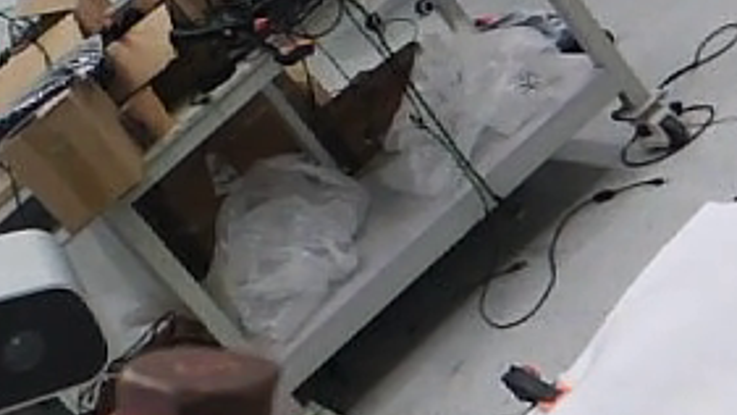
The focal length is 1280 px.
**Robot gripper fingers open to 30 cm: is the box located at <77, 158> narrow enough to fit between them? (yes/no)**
Yes

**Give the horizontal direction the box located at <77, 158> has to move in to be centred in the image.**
right

